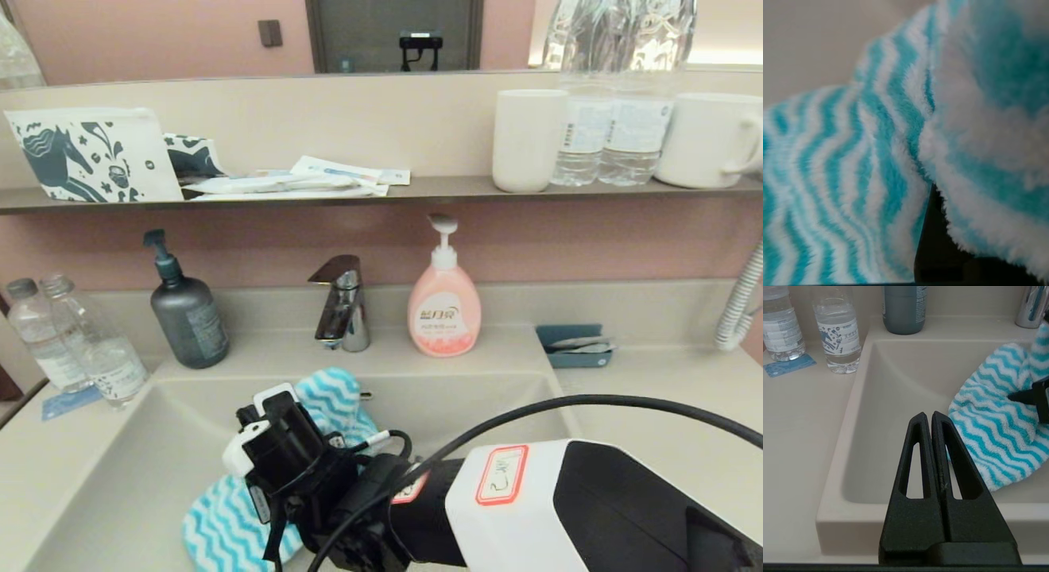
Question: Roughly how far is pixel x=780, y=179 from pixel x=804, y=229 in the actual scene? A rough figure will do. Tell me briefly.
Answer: Straight line: 3 cm.

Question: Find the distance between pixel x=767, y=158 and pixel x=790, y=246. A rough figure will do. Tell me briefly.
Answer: It comes to 5 cm.

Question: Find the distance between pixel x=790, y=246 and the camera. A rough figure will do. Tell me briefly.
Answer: I'd estimate 16 cm.

